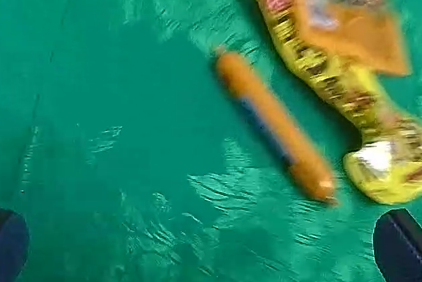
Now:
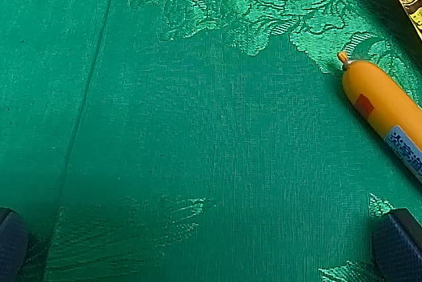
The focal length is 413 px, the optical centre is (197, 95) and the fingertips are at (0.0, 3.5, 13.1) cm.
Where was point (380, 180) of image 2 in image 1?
[233, 130]
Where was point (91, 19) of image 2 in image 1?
[55, 5]
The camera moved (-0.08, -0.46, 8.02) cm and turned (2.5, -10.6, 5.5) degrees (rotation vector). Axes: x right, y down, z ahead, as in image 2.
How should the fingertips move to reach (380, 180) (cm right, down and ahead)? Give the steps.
Match in image 1: (233, 130)
Lens distortion: too large to triangulate
Estimated depth ~ 12.2 cm
Right of the camera ~ 5.9 cm
Down from the camera ~ 2.7 cm
Offset = (right, down, depth) - fingertips = (5.9, 2.7, 12.2) - (0.0, 3.5, 13.1) = (5.9, -0.8, -0.9) cm
Is that point where the fingertips would close? no
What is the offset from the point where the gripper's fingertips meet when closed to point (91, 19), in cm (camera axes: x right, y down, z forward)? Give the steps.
Match in image 1: (55, 5)
Lens distortion: too large to triangulate
Estimated depth ~ 16.5 cm
Right of the camera ~ -4.4 cm
Down from the camera ~ -3.2 cm
Offset = (right, down, depth) - fingertips = (-4.4, -3.2, 16.5) - (0.0, 3.5, 13.1) = (-4.4, -6.7, 3.4) cm
Is that point where the fingertips would close? no
